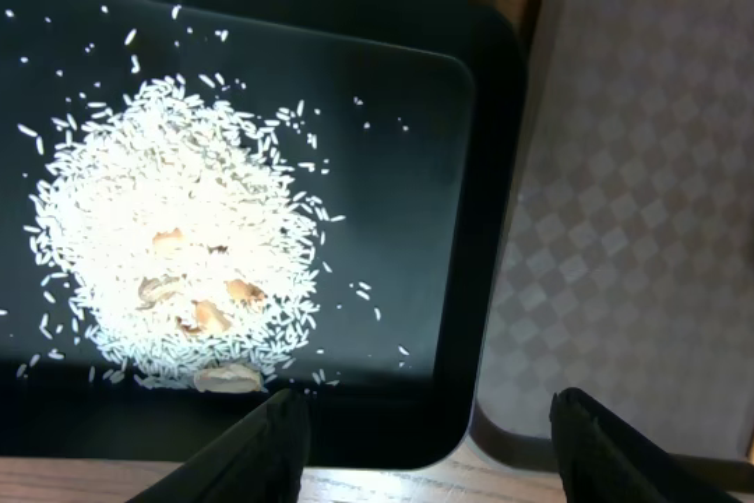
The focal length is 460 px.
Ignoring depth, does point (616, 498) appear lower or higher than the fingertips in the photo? lower
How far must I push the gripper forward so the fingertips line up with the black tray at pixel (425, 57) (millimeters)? approximately 144 mm
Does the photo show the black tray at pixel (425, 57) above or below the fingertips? above
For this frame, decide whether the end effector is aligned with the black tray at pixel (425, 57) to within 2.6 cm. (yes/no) no
